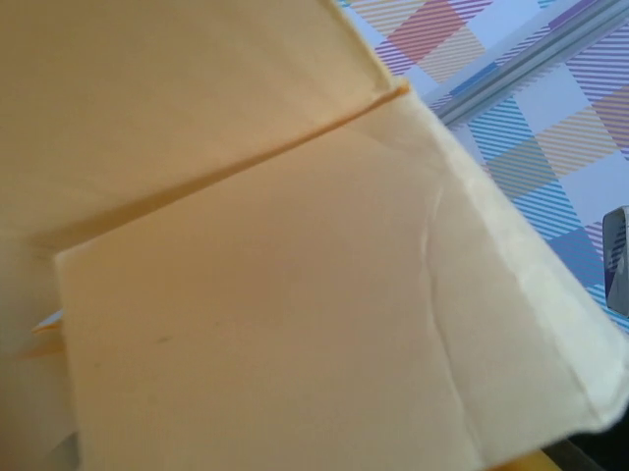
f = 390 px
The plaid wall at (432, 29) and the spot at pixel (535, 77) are 23 centimeters apart.
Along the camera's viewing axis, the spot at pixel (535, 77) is 66 centimeters out.
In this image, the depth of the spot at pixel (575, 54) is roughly 62 centimeters.
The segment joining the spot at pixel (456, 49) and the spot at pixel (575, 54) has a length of 20 centimeters.
